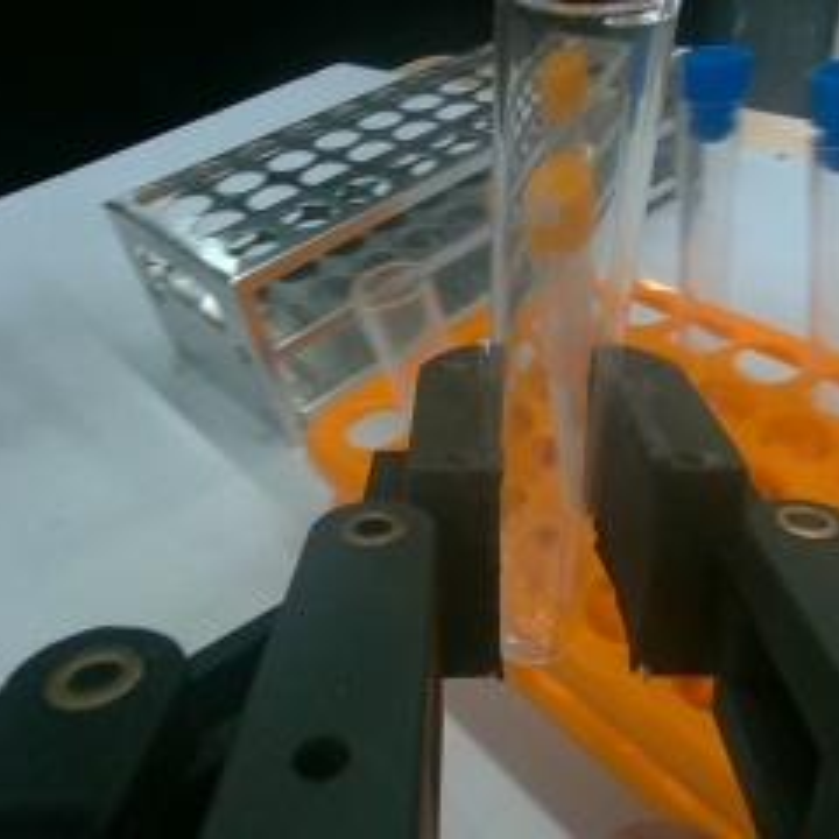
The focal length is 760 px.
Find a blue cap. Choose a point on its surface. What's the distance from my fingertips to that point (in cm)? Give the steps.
Where the fingertips would meet: at (548, 463), depth: about 11.2 cm
Blue cap: at (718, 64), depth: about 18.0 cm
Ahead = object depth - fingertip depth = 18.0 - 11.2 = 6.8 cm
Right of the fingertips: about 4.6 cm
Down from the fingertips: about -9.1 cm
Straight-line distance = sqrt(ahead^2 + right^2 + down^2) = sqrt(6.8^2 + 4.6^2 + (-9.1)^2) = 12.3 cm
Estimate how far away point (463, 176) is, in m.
0.286
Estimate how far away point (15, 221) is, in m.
0.466
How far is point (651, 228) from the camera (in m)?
0.373
